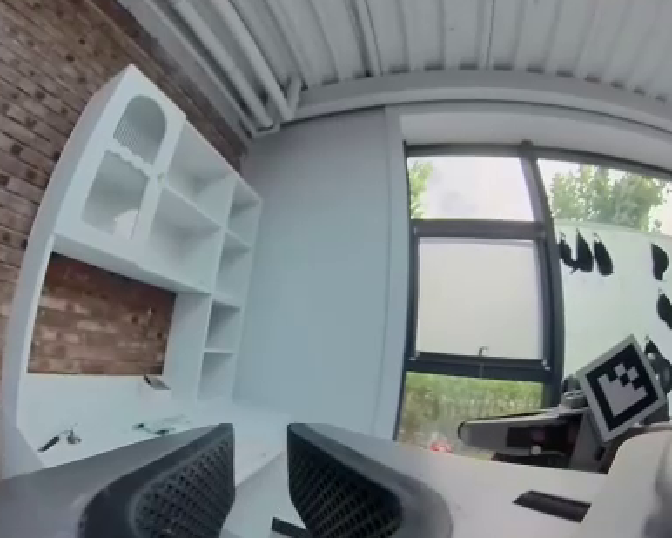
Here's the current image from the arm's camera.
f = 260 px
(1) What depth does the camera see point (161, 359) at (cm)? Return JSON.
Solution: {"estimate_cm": 109.6}
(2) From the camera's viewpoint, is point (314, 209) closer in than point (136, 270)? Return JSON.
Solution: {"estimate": false}
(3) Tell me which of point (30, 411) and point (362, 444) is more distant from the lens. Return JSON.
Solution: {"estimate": "point (30, 411)"}
